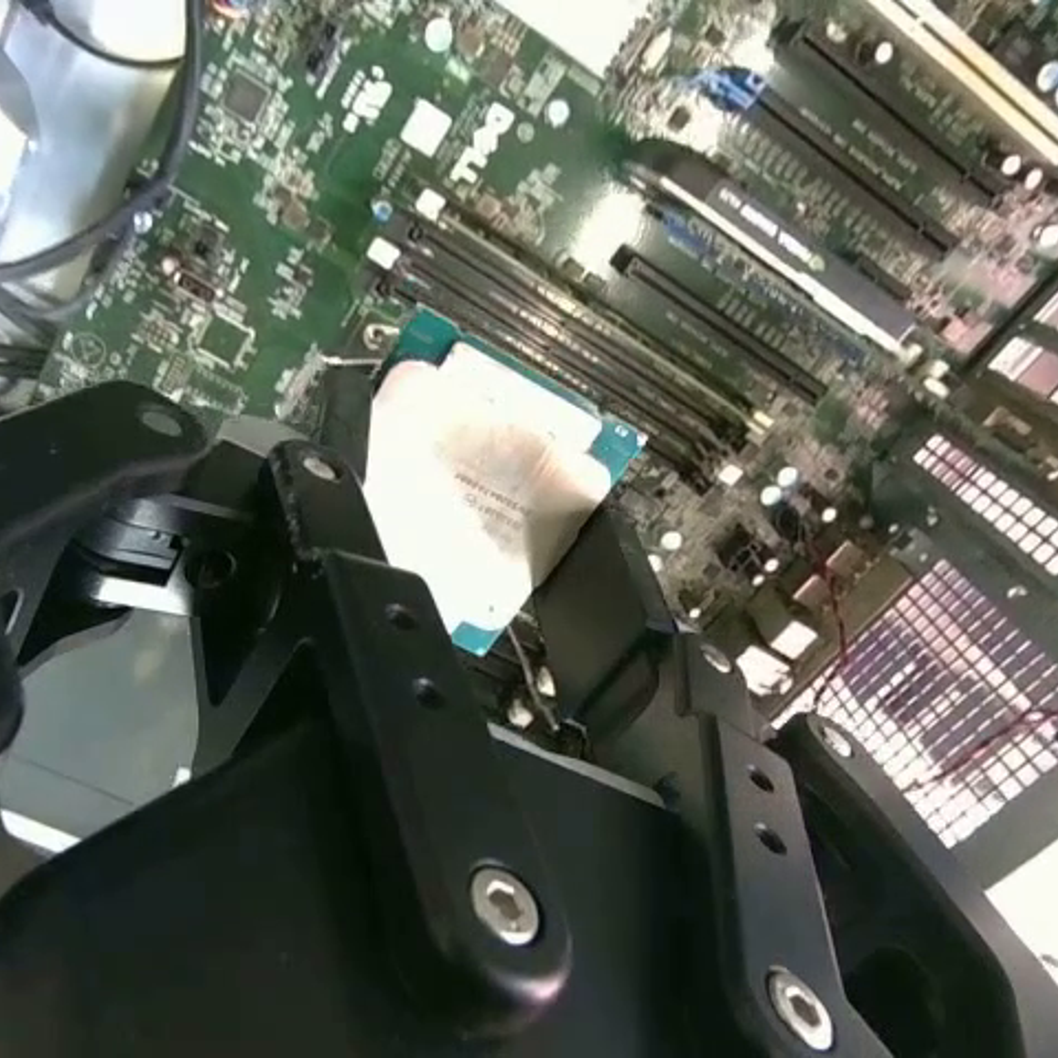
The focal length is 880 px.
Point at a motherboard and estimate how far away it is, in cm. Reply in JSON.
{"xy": [748, 219], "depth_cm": 22.5}
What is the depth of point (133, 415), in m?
0.103
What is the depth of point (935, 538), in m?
0.319
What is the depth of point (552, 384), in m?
0.142
